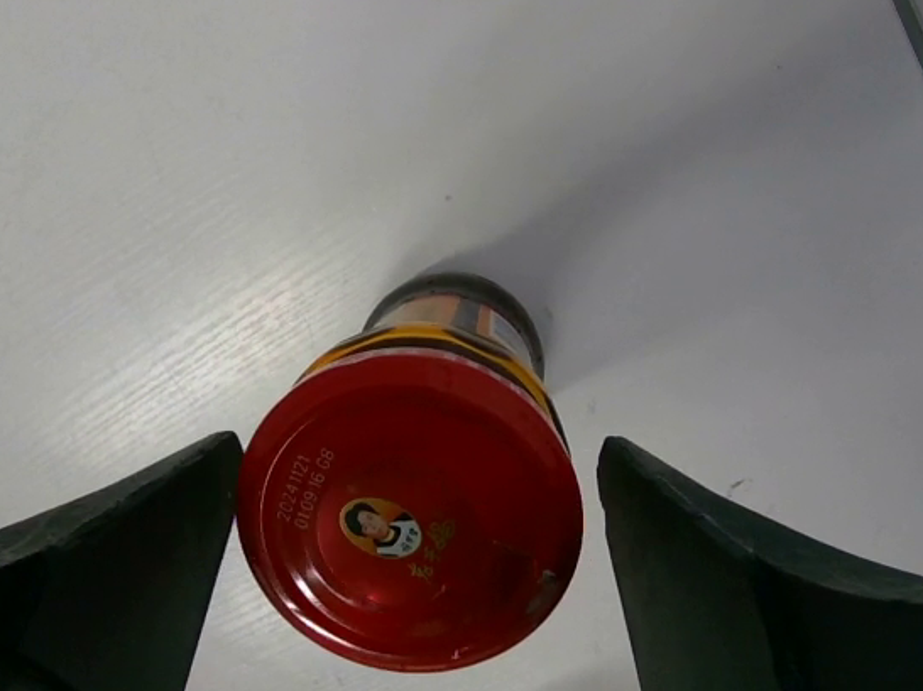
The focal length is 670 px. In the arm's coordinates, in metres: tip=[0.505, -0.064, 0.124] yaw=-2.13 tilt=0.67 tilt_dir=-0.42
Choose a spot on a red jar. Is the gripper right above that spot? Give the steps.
Red jar: pixel (411, 531)
Going straight down, the gripper lands at: (417, 448)
Error right in the picture ≈ 0.002 m
Error up in the picture ≈ -0.008 m
Picture right, in the arm's axes = (cos(yaw), sin(yaw)) = (cos(-2.13), sin(-2.13)) = (-0.531, -0.848)
Picture up, in the arm's axes = (-sin(yaw), cos(yaw)) = (0.848, -0.531)
Move = error right * picture right + error up * picture up = 0.002 * (-0.531, -0.848) + (-0.008) * (0.848, -0.531) = (-0.008, 0.003) m
Target = tip + move = (0.505, -0.064) + (-0.008, 0.003) = (0.497, -0.061) m
Length of the move = sqrt((-0.008)^2 + 0.003^2) = 0.009 m
Lined up (within 0.02 m)? 0.009 < 0.02, so yes
